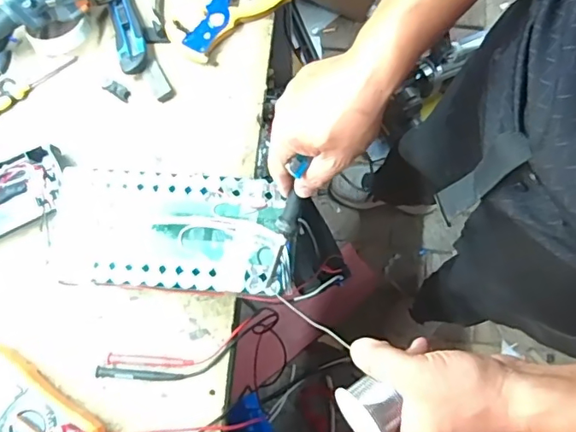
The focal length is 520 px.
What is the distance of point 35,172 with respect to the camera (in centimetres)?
63.8

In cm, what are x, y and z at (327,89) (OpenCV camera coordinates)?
(3.3, -10.5, 43.0)

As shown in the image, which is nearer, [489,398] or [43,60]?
[489,398]

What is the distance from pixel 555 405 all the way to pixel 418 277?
1009 millimetres

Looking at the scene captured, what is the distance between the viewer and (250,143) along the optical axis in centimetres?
66.4

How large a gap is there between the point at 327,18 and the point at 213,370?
1.19 metres

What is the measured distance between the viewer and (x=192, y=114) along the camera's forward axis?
26.69 inches

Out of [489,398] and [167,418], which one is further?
[167,418]

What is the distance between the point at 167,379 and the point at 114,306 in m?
0.11

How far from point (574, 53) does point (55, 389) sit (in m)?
0.59

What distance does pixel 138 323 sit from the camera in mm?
616

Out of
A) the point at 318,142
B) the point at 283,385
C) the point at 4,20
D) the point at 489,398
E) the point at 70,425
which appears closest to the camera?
the point at 489,398

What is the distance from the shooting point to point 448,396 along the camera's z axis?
0.35 m

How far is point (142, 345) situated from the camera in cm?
60.7

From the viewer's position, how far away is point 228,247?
22.25 inches

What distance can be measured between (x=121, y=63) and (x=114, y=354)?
0.36 m

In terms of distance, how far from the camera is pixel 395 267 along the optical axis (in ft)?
4.39

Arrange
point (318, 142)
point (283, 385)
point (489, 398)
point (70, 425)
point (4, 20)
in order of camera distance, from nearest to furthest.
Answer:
1. point (489, 398)
2. point (318, 142)
3. point (70, 425)
4. point (4, 20)
5. point (283, 385)

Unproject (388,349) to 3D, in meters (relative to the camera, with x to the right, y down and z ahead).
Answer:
(0.074, 0.098, 0.382)

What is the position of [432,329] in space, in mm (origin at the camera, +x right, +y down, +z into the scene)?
(352, 279, 1270)

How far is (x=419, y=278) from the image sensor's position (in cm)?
131.9

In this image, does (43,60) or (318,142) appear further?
(43,60)

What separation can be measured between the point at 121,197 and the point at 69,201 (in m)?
0.06
